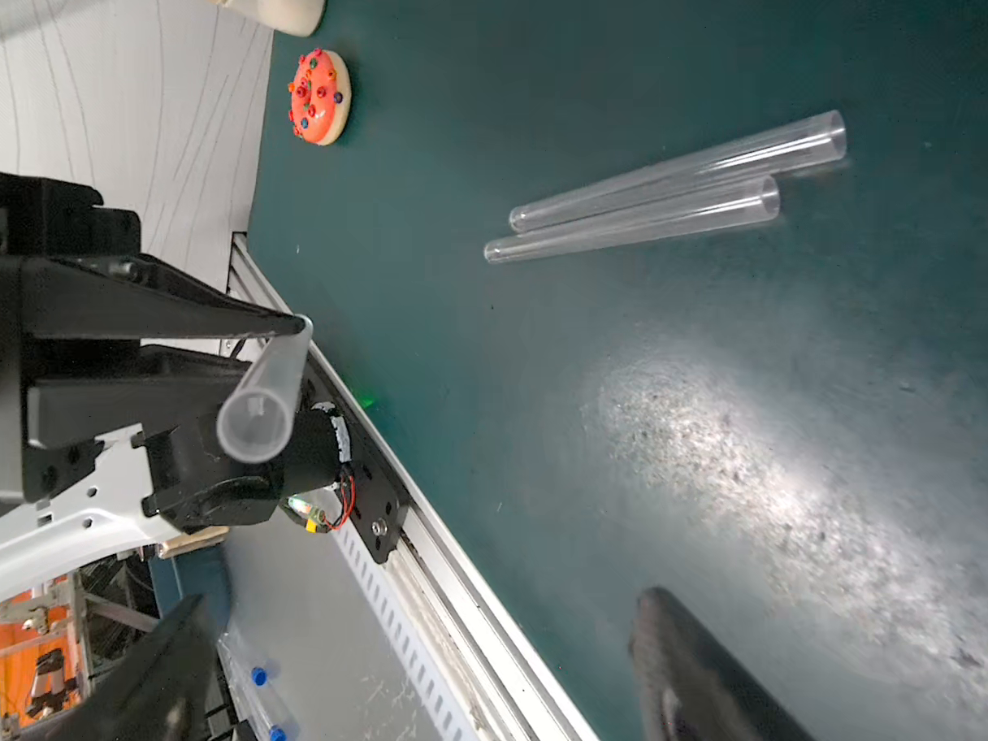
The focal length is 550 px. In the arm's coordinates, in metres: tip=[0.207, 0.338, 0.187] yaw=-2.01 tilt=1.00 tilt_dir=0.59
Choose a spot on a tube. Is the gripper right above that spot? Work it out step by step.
Tube: at (808, 141)
Where the gripper would land: (806, 465)
Offset right in the image: about 0.002 m
Offset up in the image: about 0.107 m
Image right, in the arm's axes = (cos(yaw), sin(yaw)) = (cos(-2.01), sin(-2.01)) = (-0.425, -0.905)
Image up, in the arm's axes = (-sin(yaw), cos(yaw)) = (0.905, -0.425)
Move = offset right * image right + offset up * image up = 0.002 * (-0.425, -0.905) + 0.107 * (0.905, -0.425) = (0.096, -0.047) m
Goal = tip + move = (0.207, 0.338) + (0.096, -0.047) = (0.303, 0.291) m
Length of the move = sqrt(0.096^2 + (-0.047)^2) = 0.107 m
Lined up (within 0.02 m)? 0.107 >= 0.02, so no
